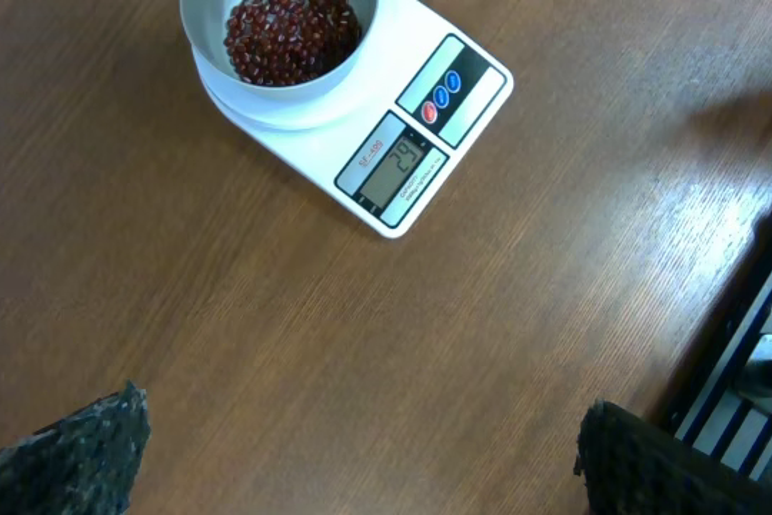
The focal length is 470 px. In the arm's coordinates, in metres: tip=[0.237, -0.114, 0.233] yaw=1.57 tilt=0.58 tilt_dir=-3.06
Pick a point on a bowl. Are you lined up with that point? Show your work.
Bowl: at (209, 37)
Where the gripper would land: (386, 344)
Error right in the image ≈ -0.115 m
Error up in the image ≈ 0.199 m
Image right, in the arm's axes = (cos(yaw), sin(yaw)) = (cos(1.57), sin(1.57)) = (0.001, 1.000)
Image up, in the arm's axes = (-sin(yaw), cos(yaw)) = (-1.000, 0.001)
Move = error right × image right + error up × image up = -0.115 × (0.001, 1.000) + 0.199 × (-1.000, 0.001) = (-0.199, -0.115) m
Target = tip + move = (0.237, -0.114) + (-0.199, -0.115) = (0.038, -0.229) m
Length of the move = √((-0.199)² + (-0.115)²) = 0.230 m
Lined up (within 0.02 m)? 0.230 ≥ 0.02, so no
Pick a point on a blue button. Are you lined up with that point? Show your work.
Blue button: at (453, 83)
Where the gripper would land: (386, 344)
Error right in the image ≈ 0.049 m
Error up in the image ≈ 0.189 m
Image right, in the arm's axes = (cos(yaw), sin(yaw)) = (cos(1.57), sin(1.57)) = (0.001, 1.000)
Image up, in the arm's axes = (-sin(yaw), cos(yaw)) = (-1.000, 0.001)
Move = error right × image right + error up × image up = 0.049 × (0.001, 1.000) + 0.189 × (-1.000, 0.001) = (-0.189, 0.049) m
Target = tip + move = (0.237, -0.114) + (-0.189, 0.049) = (0.048, -0.065) m
Length of the move = √((-0.189)² + 0.049²) = 0.195 m
Lined up (within 0.02 m)? 0.195 ≥ 0.02, so no
